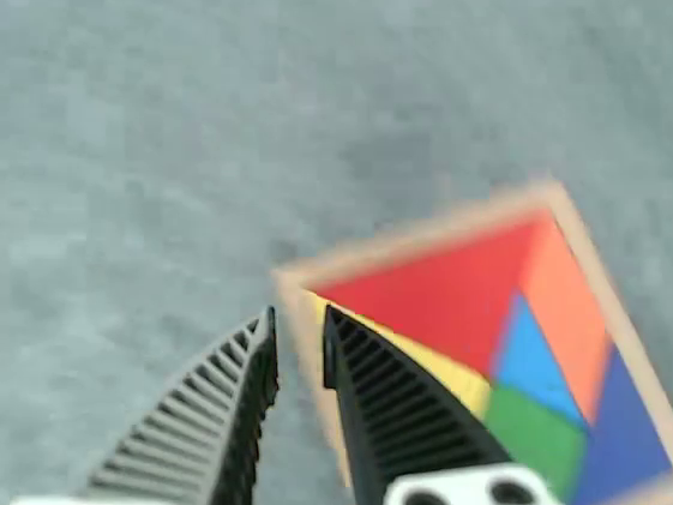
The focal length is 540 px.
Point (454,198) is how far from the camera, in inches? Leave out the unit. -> 8.6
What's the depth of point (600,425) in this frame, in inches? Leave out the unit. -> 7.5
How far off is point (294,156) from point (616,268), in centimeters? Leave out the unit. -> 13.6
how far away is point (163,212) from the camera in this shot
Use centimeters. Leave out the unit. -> 20.5
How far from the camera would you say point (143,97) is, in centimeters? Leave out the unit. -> 21.8
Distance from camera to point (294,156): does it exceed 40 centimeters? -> No
